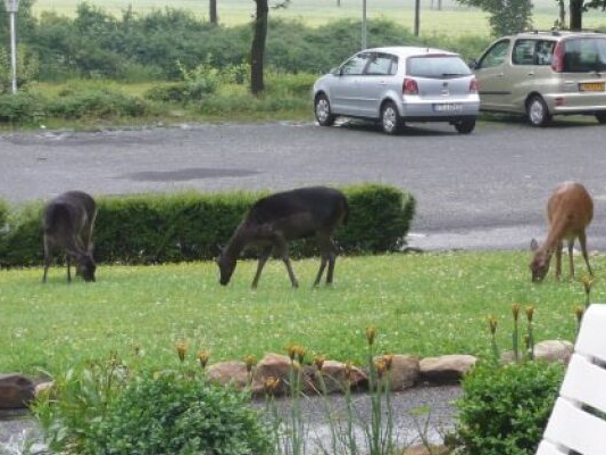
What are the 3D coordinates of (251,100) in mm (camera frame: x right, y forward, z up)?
(-1303, 63547, 3228)

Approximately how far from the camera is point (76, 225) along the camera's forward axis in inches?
1062

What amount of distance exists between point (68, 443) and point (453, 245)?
69.0ft

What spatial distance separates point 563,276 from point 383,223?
6005 mm

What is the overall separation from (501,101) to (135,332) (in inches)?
1688

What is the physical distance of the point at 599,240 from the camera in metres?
30.9

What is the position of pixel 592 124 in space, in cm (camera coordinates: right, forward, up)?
(694, 5979, 246)

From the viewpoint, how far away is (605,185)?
40.0 meters

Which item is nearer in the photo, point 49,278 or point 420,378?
point 420,378

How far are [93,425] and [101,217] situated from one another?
65.6ft

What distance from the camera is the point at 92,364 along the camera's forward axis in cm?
1127

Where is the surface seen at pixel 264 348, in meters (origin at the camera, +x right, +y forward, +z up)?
(-0.26, 16.54, -0.80)

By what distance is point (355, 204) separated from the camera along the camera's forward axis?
30144mm

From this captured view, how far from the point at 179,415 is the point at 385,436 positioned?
167 cm

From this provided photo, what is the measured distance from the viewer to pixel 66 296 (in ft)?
77.8

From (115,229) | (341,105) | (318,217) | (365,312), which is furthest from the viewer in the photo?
(341,105)

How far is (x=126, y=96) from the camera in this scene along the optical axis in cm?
6177

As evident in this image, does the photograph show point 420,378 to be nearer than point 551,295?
Yes

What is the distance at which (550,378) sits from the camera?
34.9 feet

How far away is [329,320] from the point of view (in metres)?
19.0

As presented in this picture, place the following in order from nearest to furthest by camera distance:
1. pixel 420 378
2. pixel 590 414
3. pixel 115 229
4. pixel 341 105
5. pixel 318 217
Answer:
pixel 590 414, pixel 420 378, pixel 318 217, pixel 115 229, pixel 341 105

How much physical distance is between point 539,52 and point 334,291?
36071 mm
